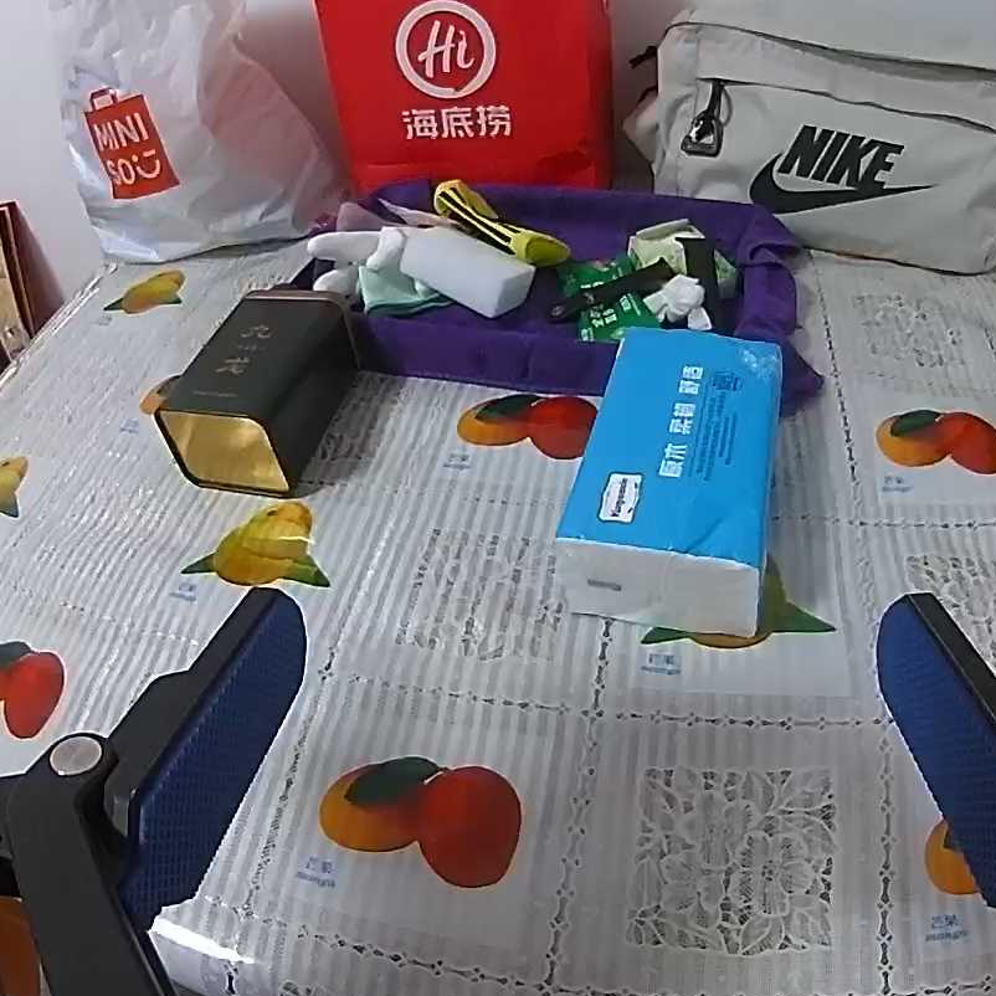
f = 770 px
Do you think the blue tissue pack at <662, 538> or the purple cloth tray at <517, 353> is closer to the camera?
I'd say the blue tissue pack.
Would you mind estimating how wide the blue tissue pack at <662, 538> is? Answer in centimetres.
8.5 centimetres or so.
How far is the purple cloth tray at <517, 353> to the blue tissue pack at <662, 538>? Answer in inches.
It's about 7.4 inches.
